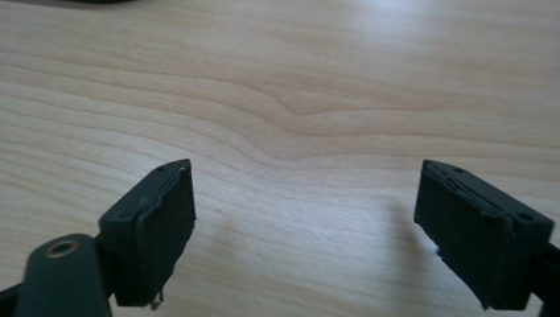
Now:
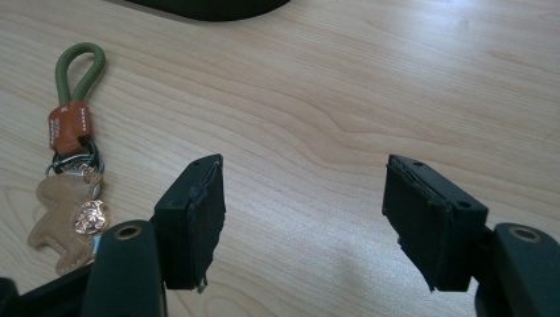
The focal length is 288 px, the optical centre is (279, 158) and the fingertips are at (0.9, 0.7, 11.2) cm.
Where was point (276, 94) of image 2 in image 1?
[204, 81]
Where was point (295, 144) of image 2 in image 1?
[234, 143]
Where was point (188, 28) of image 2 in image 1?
[86, 15]
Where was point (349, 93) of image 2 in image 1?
[297, 65]
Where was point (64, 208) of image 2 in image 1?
out of view
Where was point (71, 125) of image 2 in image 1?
out of view
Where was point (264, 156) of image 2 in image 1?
[195, 165]
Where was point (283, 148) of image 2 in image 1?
[218, 151]
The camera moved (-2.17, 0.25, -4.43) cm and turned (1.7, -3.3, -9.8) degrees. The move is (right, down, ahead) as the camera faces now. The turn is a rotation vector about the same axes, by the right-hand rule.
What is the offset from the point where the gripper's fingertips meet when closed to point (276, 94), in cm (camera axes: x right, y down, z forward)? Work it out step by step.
In image 1: (204, 81)
Lens distortion: small
Without the rotation = (204, 81) rotated by (-1.7, 3.3, 9.8) degrees = (235, 81)
Disparity in x = 235 − 276 = -41 px
Pixels from centre = 235 − 279 = -44 px
Depth = (focal length × move right − pixels from centre × move ahead) ÷ disparity = (288 × (-2.17) − (-44) × (-4.43)) ÷ (-41) = (-624.96 − 194.92) ÷ (-41) = -819.88 ÷ (-41) = 20.0 cm
Right of the camera = (x − centre x) × depth ÷ focal length = (276 − 279) × 20.0 ÷ 288 = -0.2 cm
Down from the camera = (y − centre y) × depth ÷ focal length = (94 − 158) × 20.0 ÷ 288 = -4.4 cm
From the fingertips = (right, down, depth) − fingertips = (-0.2, -4.4, 20.0) − (0.9, 0.7, 11.2) = (-1.1, -5.1, 8.8) cm
If I closed now, would that point be between the fingertips? no
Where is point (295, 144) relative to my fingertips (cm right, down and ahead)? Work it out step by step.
In image 1: (234, 143)
Lens distortion: small
Without the rotation = (234, 143) rotated by (-1.7, 3.3, 9.8) degrees = (253, 146)
Disparity in x = 253 − 295 = -42 px
Pixels from centre = 253 − 279 = -26 px
Depth = (focal length × move right − pixels from centre × move ahead) ÷ disparity = (288 × (-2.17) − (-26) × (-4.43)) ÷ (-42) = (-624.96 − 115.18) ÷ (-42) = -740.14 ÷ (-42) = 17.6 cm
Right of the camera = (x − centre x) × depth ÷ focal length = (295 − 279) × 17.6 ÷ 288 = 1.0 cm
Down from the camera = (y − centre y) × depth ÷ focal length = (144 − 158) × 17.6 ÷ 288 = -0.9 cm
From the fingertips = (right, down, depth) − fingertips = (1.0, -0.9, 17.6) − (0.9, 0.7, 11.2) = (0.1, -1.6, 6.4) cm
If I closed now, would that point be between the fingertips? no
